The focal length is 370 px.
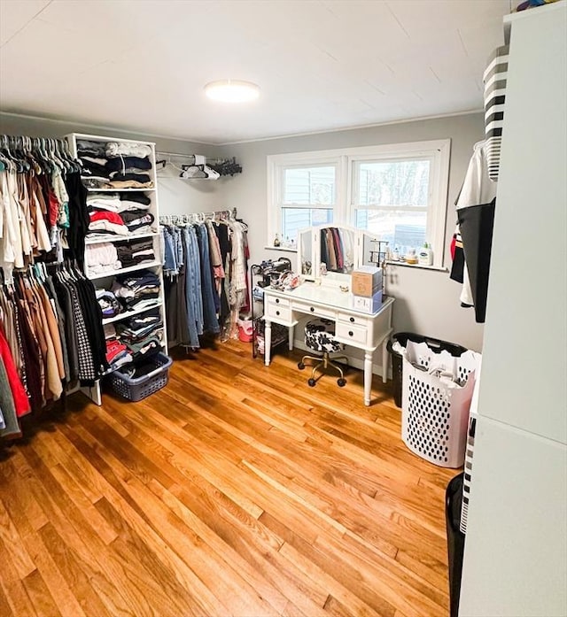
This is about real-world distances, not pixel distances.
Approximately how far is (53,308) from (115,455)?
1077 millimetres

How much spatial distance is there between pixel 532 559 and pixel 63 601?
1827mm

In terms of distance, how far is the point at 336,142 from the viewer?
325 centimetres

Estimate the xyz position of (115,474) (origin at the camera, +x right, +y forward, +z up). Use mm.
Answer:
(-1046, 2277, -1032)

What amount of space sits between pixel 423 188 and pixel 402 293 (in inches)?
34.2

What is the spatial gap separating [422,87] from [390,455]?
7.28ft

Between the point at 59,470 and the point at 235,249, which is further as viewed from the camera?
the point at 235,249

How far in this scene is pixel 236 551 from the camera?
5.90 ft

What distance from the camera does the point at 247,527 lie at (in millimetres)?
1929

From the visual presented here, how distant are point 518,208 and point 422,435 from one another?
2.02 m

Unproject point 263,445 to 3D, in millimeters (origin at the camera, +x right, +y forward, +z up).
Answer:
(-138, 2539, -954)

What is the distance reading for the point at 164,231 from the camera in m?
3.33

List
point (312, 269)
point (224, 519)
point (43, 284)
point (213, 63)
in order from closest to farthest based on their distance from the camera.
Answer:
point (213, 63)
point (224, 519)
point (43, 284)
point (312, 269)

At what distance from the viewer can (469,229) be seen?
1063 mm

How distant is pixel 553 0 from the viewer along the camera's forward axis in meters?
0.75

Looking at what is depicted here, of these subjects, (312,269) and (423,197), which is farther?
(312,269)

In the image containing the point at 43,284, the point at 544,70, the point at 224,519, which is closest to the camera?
the point at 544,70

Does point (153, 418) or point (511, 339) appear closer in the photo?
point (511, 339)

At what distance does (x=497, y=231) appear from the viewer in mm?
746

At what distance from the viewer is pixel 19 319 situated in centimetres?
234

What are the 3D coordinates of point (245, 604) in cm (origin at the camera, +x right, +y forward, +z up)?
(-16, 157, -127)

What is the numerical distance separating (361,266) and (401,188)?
0.72 metres

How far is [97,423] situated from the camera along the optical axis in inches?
109
